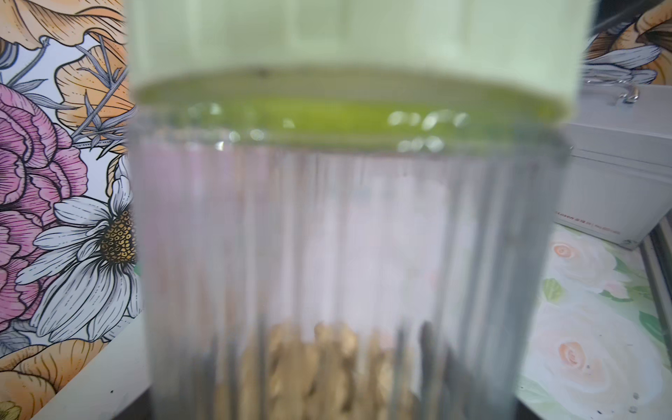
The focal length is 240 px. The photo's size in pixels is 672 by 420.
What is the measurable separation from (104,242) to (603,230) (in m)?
0.802

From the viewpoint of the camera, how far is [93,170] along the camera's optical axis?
36.8 cm

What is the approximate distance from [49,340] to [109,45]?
434mm

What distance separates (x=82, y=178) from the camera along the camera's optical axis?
0.360 m

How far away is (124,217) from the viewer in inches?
16.21

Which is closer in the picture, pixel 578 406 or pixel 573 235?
pixel 578 406

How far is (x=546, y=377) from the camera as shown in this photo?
271 mm

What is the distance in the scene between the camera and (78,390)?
0.369 meters

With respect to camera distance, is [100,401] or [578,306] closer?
[578,306]

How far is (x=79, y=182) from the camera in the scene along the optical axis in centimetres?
35.8

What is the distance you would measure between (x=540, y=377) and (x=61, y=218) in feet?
2.189

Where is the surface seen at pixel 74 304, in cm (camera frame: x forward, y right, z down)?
(37.7, -40.8, 15.2)

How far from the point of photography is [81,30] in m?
0.330

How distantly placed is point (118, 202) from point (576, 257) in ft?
2.436

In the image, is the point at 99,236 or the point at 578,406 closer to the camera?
the point at 578,406

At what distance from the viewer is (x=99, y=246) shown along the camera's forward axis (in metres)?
0.391

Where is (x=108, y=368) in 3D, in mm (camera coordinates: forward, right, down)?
(384, -359, 253)
